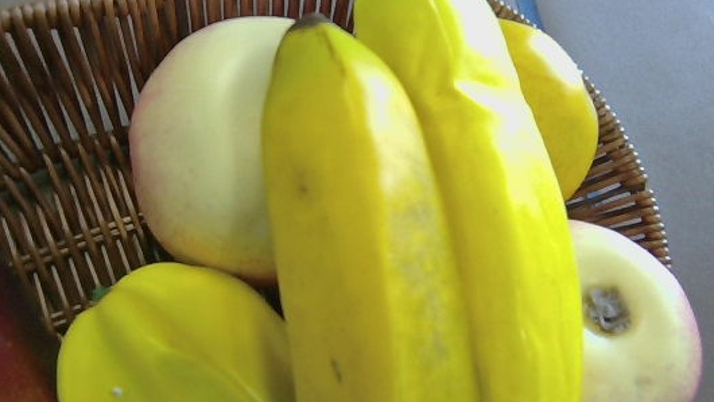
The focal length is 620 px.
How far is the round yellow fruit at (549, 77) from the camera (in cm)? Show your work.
Physical size ≈ 5.0 cm
Endpoints: (529, 26), (586, 172)
Apparent size = √((586 − 529)² + (172 − 26)²) = 157 px
Distance from the camera = focal length × physical size / apparent size = 620 × 5.0 / 157 = 19.7 cm
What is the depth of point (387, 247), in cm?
12.6
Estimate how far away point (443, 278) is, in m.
0.133
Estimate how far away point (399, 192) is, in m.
0.129
